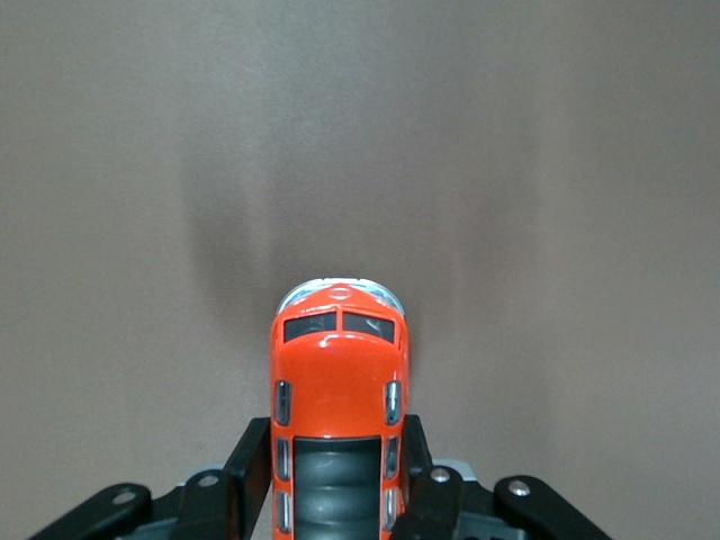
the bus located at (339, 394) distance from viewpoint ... 13.4 cm
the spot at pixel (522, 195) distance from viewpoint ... 17.6 cm
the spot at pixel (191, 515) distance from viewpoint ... 9.6 cm
